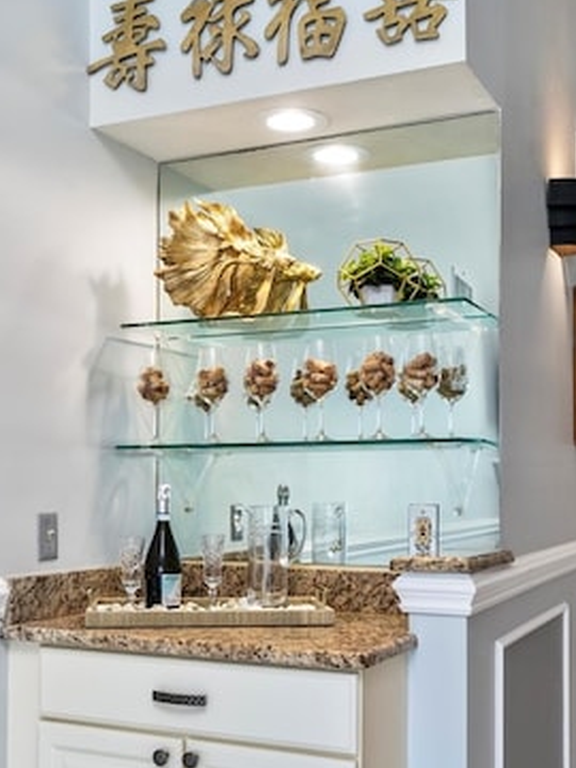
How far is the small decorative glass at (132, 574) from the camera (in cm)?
225.2
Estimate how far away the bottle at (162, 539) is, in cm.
230.7
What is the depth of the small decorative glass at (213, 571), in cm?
227.9
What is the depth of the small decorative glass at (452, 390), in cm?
224.2
